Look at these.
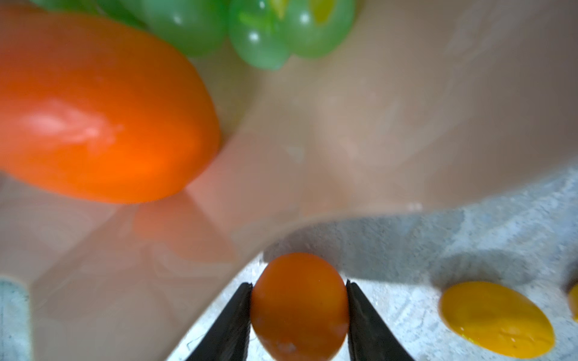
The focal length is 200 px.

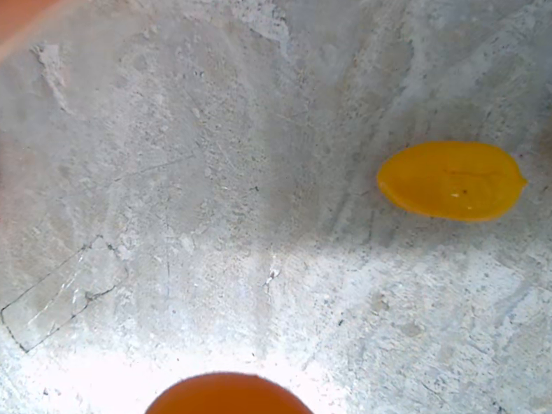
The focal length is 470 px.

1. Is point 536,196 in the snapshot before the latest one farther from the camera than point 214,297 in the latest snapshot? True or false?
False
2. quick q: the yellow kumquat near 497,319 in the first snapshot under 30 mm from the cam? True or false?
False
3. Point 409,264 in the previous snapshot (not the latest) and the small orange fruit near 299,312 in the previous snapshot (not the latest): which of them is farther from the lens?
Point 409,264 in the previous snapshot (not the latest)
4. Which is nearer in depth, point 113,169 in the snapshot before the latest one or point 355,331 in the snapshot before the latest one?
Point 113,169 in the snapshot before the latest one
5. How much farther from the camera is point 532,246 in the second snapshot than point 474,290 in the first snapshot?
74 mm
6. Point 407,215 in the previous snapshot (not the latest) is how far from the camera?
94 mm
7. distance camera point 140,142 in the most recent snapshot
162 mm
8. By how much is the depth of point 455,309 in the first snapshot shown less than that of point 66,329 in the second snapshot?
87 mm
